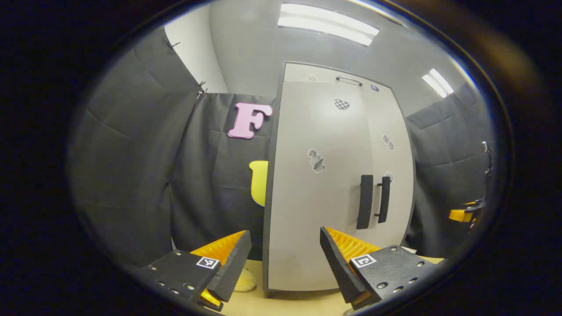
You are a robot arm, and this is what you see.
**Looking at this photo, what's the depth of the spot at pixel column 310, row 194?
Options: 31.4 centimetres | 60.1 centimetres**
31.4 centimetres

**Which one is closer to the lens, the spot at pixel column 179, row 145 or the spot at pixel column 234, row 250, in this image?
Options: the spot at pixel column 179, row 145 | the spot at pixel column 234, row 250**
the spot at pixel column 234, row 250

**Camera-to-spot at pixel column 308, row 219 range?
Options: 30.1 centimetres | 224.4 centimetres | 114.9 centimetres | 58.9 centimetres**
30.1 centimetres

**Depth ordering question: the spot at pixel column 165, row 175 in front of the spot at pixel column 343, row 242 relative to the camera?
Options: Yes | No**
No

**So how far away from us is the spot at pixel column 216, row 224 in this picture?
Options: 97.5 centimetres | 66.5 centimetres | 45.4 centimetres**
66.5 centimetres

